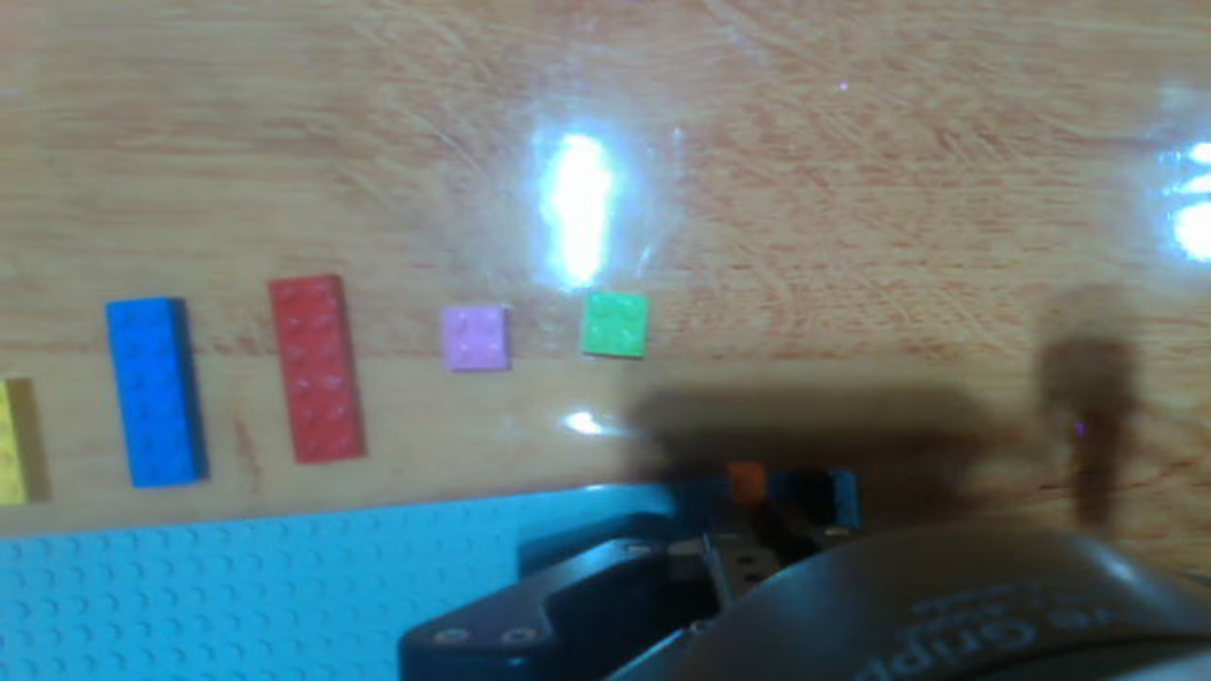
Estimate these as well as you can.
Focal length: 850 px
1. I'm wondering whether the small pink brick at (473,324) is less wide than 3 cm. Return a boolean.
True
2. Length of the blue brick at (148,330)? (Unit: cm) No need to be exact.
5 cm.
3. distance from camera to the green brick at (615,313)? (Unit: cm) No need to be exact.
22 cm.
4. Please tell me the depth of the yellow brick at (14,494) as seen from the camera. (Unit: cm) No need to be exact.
22 cm.
